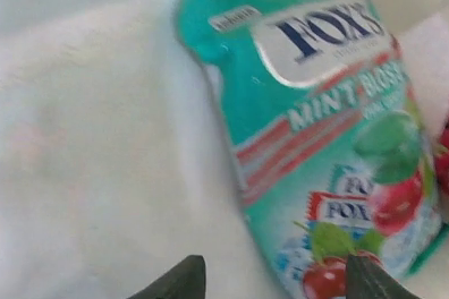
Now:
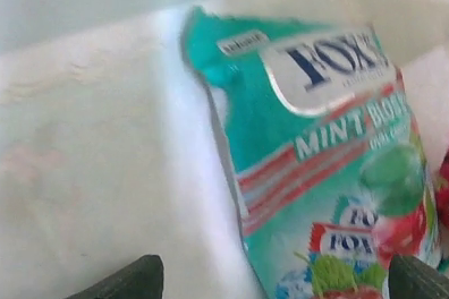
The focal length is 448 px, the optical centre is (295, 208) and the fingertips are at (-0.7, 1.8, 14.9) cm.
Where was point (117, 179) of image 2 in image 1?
[120, 155]
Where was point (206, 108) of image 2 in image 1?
[202, 82]
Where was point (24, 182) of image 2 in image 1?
[34, 160]
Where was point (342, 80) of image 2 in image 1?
[333, 51]
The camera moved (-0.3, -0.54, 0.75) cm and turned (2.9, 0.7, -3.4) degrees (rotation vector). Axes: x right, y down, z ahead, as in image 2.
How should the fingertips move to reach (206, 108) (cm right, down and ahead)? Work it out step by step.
In image 1: (202, 82)
Lens distortion: small
Without the rotation = (202, 82) rotated by (-2.9, -0.7, 3.4) degrees = (204, 100)
Disparity in y = 100 - 108 = -8 px, too small to triangulate
Depth ≈ 18.5 cm
Right of the camera = (x - centre x) × depth / focal length = (206 - 295) × 18.5 / 448 = -3.7 cm
Down from the camera = (y - centre y) × depth / focal length = (108 - 208) × 18.5 / 448 = -4.1 cm
From the fingertips = (right, down, depth) - fingertips = (-3.7, -4.1, 18.5) - (-0.7, 1.8, 14.9) = (-3.0, -5.9, 3.6) cm
If I closed now, would that point be between the fingertips? no
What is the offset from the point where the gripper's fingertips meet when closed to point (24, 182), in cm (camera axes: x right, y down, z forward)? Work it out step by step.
In image 1: (34, 160)
Lens distortion: small, but the parallax is too slight for a reliable depth
Depth ≈ 13.9 cm
Right of the camera = (x - centre x) × depth / focal length = (24 - 295) × 13.9 / 448 = -8.4 cm
Down from the camera = (y - centre y) × depth / focal length = (182 - 208) × 13.9 / 448 = -0.8 cm
From the fingertips = (right, down, depth) - fingertips = (-8.4, -0.8, 13.9) - (-0.7, 1.8, 14.9) = (-7.7, -2.6, -1.0) cm
If I closed now, would that point be between the fingertips? no
